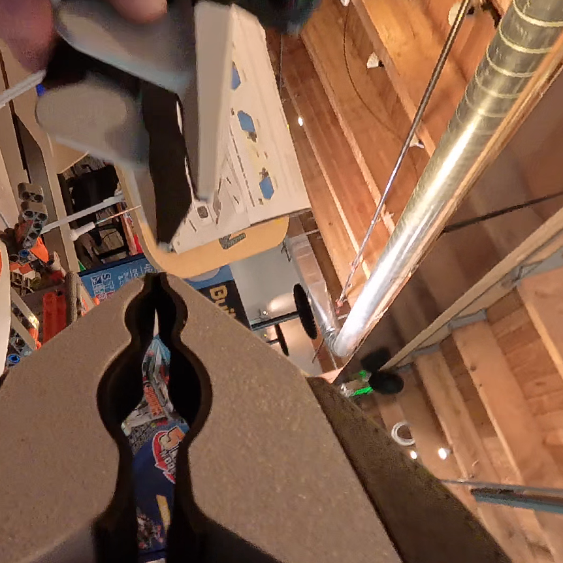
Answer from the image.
[request] For this image, determine the depth of the surface at column 562, row 22.
[reply] around 214 centimeters
[request] what depth is the surface at column 214, row 431 at
[reply] around 8 centimeters
[request] For the surface at column 400, row 462 and the surface at column 18, row 558, which is farther from the camera?
[reply] the surface at column 400, row 462
[request] Okay, the surface at column 378, row 8 versus the surface at column 179, row 25: which one's closer to the camera?
[reply] the surface at column 179, row 25
[request] If I'm looking through this camera, how far away is the surface at column 128, row 475?
[reply] around 7 centimeters
[request] Could you tell me how far apart the surface at column 378, row 8 and the surface at column 214, row 431 really are?
[reply] around 489 centimeters
